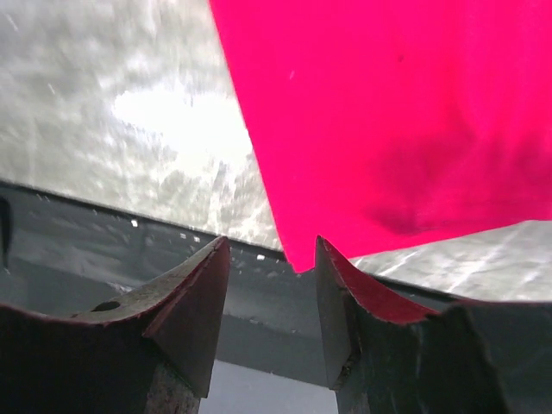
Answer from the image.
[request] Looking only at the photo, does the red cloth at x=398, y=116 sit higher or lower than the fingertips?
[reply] Higher
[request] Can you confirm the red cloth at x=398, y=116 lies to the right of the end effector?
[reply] Yes
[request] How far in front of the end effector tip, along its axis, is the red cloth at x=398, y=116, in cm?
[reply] 9.7 cm
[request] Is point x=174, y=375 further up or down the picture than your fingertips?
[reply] Down
